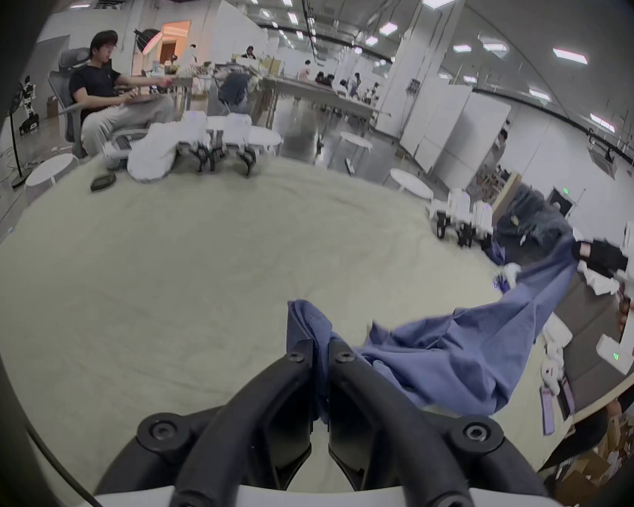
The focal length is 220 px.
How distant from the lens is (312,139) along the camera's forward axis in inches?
119.43

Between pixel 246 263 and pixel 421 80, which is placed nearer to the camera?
pixel 246 263

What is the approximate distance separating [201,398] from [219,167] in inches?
27.02

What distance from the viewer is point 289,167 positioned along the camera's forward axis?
0.793 metres

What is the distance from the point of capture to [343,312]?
0.400 m

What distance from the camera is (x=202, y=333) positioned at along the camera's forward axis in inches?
11.54

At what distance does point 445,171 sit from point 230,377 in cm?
406.0

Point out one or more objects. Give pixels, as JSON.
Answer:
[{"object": "shirt", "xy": [452, 351]}]

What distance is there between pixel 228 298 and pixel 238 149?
0.513m

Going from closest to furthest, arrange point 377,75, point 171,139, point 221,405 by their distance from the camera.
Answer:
point 221,405 → point 171,139 → point 377,75

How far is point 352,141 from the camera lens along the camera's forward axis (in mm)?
1624

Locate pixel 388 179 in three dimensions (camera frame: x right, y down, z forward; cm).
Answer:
(46.4, -48.1, 131.9)

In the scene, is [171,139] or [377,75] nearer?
[171,139]

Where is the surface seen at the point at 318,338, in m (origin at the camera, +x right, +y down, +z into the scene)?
(0.000, 0.046, 0.113)

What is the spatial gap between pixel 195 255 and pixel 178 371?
22.7 centimetres

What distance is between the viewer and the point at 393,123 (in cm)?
480.8

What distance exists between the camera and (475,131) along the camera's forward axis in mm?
2464

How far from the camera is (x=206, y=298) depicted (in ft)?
1.106
